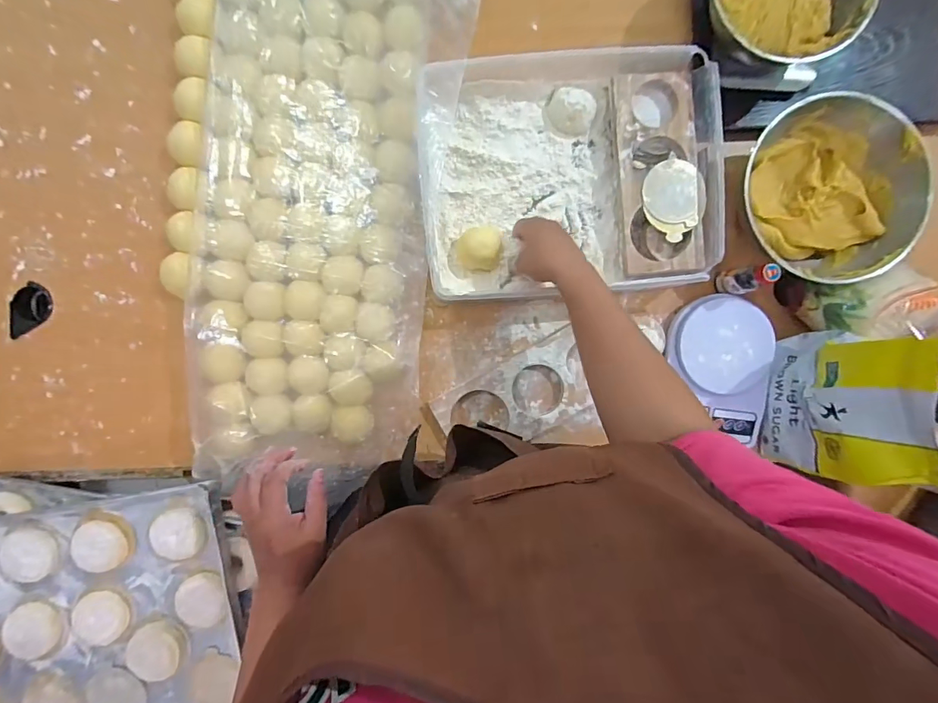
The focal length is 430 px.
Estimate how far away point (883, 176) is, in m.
0.491
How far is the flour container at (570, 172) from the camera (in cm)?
54.6
